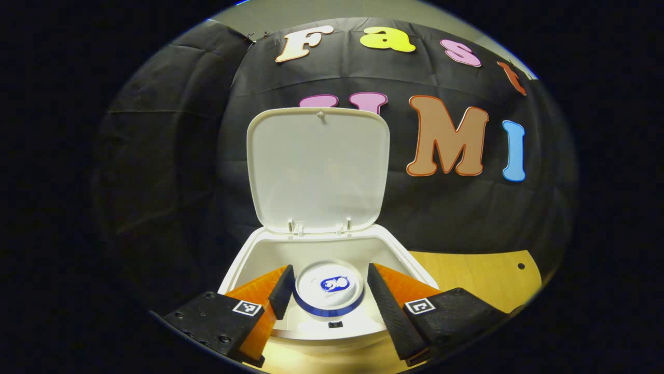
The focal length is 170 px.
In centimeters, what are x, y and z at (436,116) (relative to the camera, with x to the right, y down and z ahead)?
(32.9, -26.0, 39.5)

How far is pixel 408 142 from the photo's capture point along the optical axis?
46.3 centimetres

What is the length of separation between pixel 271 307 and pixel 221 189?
31.11 inches

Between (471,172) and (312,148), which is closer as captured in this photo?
(312,148)

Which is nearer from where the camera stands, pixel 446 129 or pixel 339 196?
pixel 339 196

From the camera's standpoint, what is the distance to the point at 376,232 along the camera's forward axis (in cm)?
24.8

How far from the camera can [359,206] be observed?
24.6 centimetres

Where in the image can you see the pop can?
(328, 288)

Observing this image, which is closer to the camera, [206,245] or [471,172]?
[471,172]

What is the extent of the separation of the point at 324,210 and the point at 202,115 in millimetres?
675

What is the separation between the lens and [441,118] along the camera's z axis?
0.392 metres

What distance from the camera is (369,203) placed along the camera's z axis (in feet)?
0.807

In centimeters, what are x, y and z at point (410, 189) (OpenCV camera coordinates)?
(26.5, 0.3, 50.9)

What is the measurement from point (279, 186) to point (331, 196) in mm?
75

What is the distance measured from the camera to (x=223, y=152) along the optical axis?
65.2 centimetres

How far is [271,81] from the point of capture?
0.524m

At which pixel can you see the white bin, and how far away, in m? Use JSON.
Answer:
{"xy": [239, 259], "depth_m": 0.171}

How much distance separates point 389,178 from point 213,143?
75.3 centimetres

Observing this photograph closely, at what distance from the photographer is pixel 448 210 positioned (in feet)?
1.592
